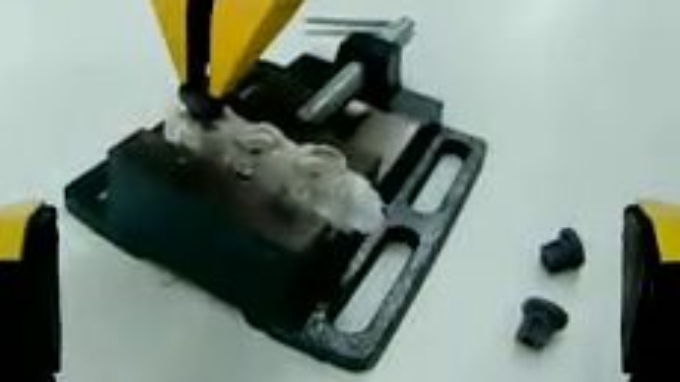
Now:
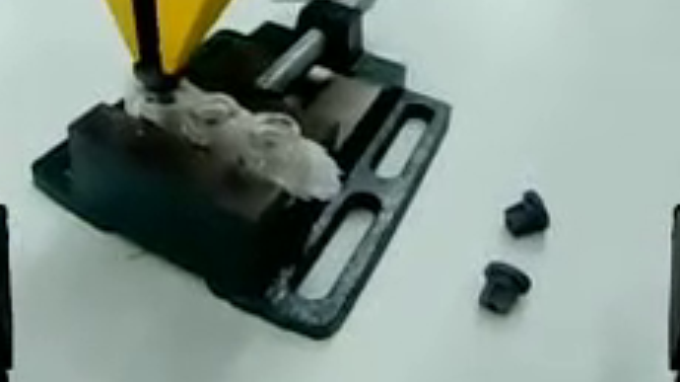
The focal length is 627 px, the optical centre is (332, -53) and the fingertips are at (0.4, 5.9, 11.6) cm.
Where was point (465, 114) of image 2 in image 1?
[499, 151]
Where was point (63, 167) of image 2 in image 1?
[99, 190]
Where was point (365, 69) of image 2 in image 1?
[403, 105]
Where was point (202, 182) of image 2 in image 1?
[245, 211]
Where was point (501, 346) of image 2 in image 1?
[536, 381]
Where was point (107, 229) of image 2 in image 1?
[142, 256]
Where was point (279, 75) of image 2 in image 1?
[320, 107]
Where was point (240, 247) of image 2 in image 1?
[281, 278]
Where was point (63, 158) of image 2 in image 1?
[99, 181]
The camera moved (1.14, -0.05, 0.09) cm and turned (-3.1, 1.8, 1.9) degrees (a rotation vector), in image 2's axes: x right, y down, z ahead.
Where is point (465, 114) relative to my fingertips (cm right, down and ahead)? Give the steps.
In image 1: (499, 151)
Lens distortion: too large to triangulate
Depth ≈ 32.9 cm
Right of the camera ≈ 7.3 cm
Down from the camera ≈ 9.1 cm
From the fingertips = (right, down, depth) - fingertips = (7.3, 9.1, 32.9) - (0.4, 5.9, 11.6) = (6.9, 3.2, 21.3) cm
If I closed now, would that point be between the fingertips? no
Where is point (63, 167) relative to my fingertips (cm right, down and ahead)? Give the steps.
In image 1: (99, 190)
Lens distortion: too large to triangulate
Depth ≈ 23.7 cm
Right of the camera ≈ -11.4 cm
Down from the camera ≈ 9.3 cm
From the fingertips = (right, down, depth) - fingertips = (-11.4, 9.3, 23.7) - (0.4, 5.9, 11.6) = (-11.8, 3.4, 12.1) cm
If I closed now, would that point be between the fingertips? no
